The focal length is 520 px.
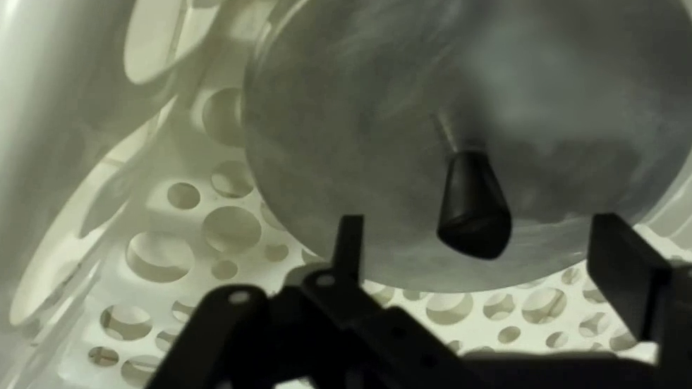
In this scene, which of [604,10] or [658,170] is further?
[658,170]

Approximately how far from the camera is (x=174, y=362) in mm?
98

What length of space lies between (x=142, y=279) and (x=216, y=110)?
9.2 cm

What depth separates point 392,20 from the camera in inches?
5.78

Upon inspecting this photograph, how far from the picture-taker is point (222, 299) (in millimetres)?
117

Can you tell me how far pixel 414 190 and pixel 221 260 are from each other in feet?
0.353

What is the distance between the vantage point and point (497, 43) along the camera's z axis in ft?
0.488

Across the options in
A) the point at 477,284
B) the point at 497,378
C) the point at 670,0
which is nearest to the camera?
the point at 497,378

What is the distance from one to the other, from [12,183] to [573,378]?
4.37 inches

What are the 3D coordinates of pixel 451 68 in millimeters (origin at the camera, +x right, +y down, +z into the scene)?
(32, -38, 154)

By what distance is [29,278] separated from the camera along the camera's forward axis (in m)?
0.144

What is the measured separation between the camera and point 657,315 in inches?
5.08

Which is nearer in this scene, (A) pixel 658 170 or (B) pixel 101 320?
(A) pixel 658 170

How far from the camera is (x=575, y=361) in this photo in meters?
0.094

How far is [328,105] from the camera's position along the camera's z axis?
0.165 m

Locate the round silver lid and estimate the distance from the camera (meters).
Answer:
(367,95), 0.161 meters

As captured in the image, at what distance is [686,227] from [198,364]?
239mm

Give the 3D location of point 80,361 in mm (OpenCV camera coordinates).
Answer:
(-129, 81, 267)
